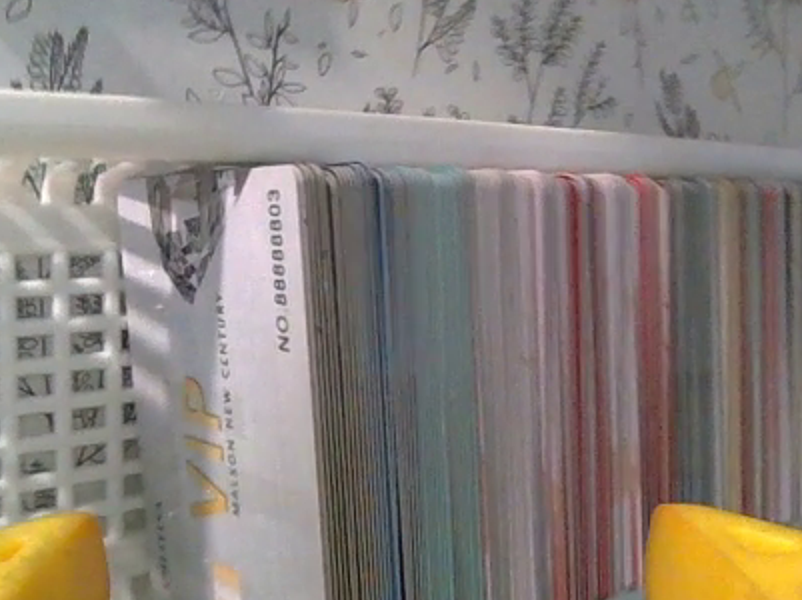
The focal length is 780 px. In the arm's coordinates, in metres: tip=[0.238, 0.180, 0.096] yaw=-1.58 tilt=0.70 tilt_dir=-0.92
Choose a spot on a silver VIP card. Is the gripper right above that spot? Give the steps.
Silver VIP card: at (225, 411)
Spot straight below the gripper: (242, 467)
Error right in the picture ≈ 0.001 m
Error up in the picture ≈ 0.007 m
Picture right, in the arm's axes = (cos(yaw), sin(yaw)) = (cos(-1.58), sin(-1.58)) = (-0.009, -1.000)
Picture up, in the arm's axes = (-sin(yaw), cos(yaw)) = (1.000, -0.009)
Move = error right × picture right + error up × picture up = 0.001 × (-0.009, -1.000) + 0.007 × (1.000, -0.009) = (0.007, -0.001) m
Target = tip + move = (0.238, 0.180) + (0.007, -0.001) = (0.245, 0.179) m
Length of the move = √(0.007² + (-0.001)²) = 0.007 m
Lined up (within 0.02 m)? 0.007 < 0.02, so yes
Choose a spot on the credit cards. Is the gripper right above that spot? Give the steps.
Credit cards: at (563, 393)
Spot straight below the gripper: (242, 467)
Error right in the picture ≈ 0.058 m
Error up in the picture ≈ 0.007 m
Picture right, in the arm's axes = (cos(yaw), sin(yaw)) = (cos(-1.58), sin(-1.58)) = (-0.009, -1.000)
Picture up, in the arm's axes = (-sin(yaw), cos(yaw)) = (1.000, -0.009)
Move = error right × picture right + error up × picture up = 0.058 × (-0.009, -1.000) + 0.007 × (1.000, -0.009) = (0.006, -0.058) m
Target = tip + move = (0.238, 0.180) + (0.006, -0.058) = (0.244, 0.122) m
Length of the move = √(0.006² + (-0.058)²) = 0.058 m
Lined up (within 0.02 m)? 0.058 ≥ 0.02, so no
